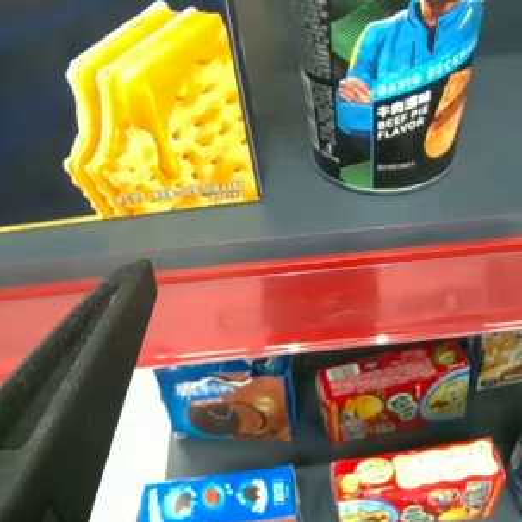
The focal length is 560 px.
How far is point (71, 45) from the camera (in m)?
0.209
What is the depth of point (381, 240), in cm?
25.5
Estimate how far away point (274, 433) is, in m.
0.650
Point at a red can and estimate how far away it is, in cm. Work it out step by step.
Pixel: (388, 393)
Edges: (320, 407), (469, 375)
Span in pixels = √((469 − 320)² + (407 − 375)²) = 152 px
Actual span ≈ 16.3 cm
Distance = focal length × actual span ÷ span in pixels = 560 × 16.3 ÷ 152 = 60.1 cm
